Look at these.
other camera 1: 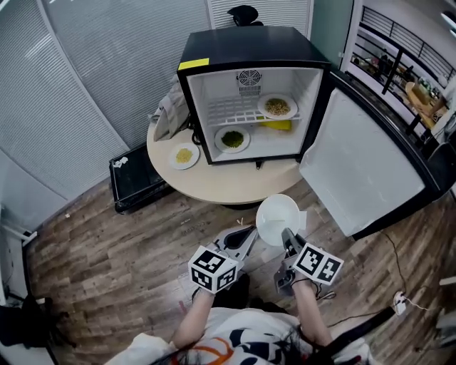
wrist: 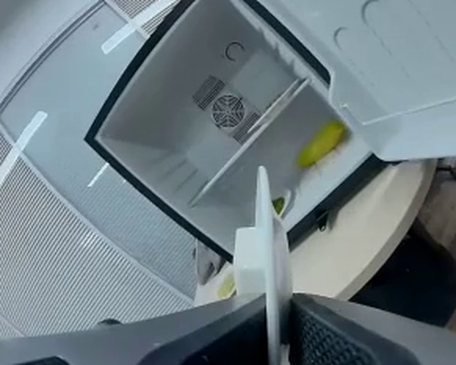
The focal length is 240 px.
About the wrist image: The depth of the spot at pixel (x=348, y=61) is 26.5 centimetres.
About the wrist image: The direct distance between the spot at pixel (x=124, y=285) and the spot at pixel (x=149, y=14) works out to 181.6 centimetres.
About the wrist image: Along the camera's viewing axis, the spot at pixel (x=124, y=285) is 148.0 centimetres out.
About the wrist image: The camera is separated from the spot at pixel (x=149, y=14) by 147.4 centimetres.
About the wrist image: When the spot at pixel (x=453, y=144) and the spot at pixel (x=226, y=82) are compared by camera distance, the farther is the spot at pixel (x=226, y=82).
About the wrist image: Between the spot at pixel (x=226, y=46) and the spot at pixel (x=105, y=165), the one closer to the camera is the spot at pixel (x=226, y=46).
